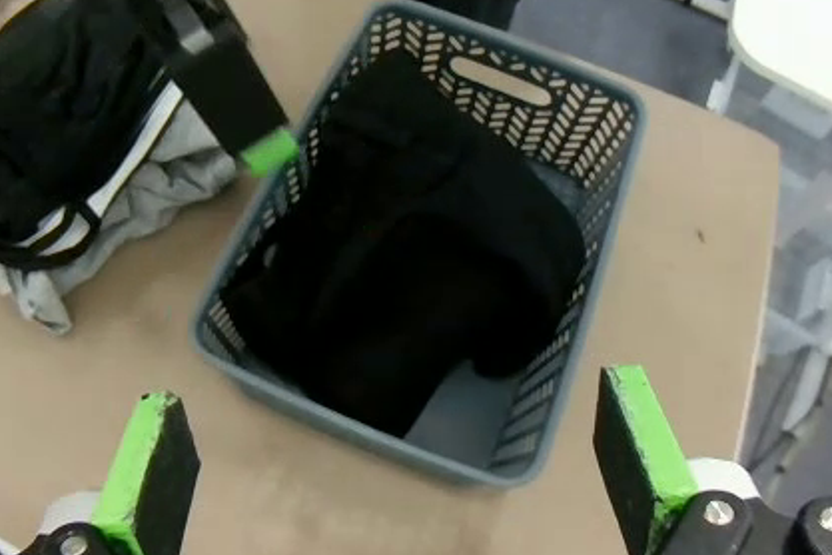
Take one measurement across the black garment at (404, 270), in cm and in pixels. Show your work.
Actual size ≈ 20.5 cm
Opposite edges: (307, 184), (518, 370)
Size in pixels = sqrt((518 - 307)^2 + (370 - 184)^2) = 281 px
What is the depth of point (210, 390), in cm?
51.0
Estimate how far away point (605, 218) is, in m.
0.481
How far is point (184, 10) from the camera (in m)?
0.232
